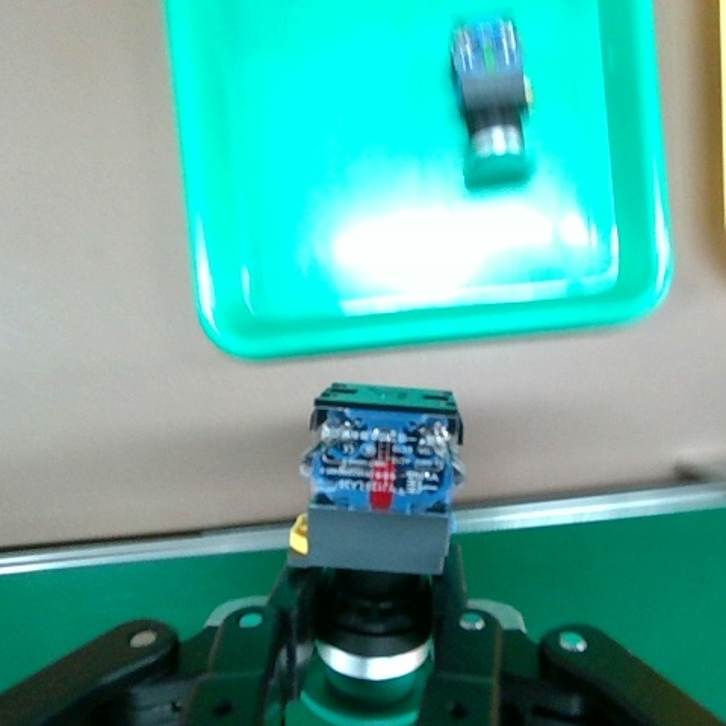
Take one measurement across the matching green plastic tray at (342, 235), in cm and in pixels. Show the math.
True size ≈ 24.9 cm
Opposite edges: (185, 181), (662, 145)
Apparent size = √((662 − 185)² + (181 − 145)²) = 478 px
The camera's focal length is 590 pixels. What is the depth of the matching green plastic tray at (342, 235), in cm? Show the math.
Distance = focal length × true size ÷ apparent size = 590 × 24.9 ÷ 478 = 30.7 cm
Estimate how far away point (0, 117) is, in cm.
32.8
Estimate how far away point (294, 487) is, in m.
0.336
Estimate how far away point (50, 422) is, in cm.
33.7
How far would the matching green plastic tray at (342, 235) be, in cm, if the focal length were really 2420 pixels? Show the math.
Distance = focal length × true size ÷ apparent size = 2420 × 24.9 ÷ 478 = 126.1 cm
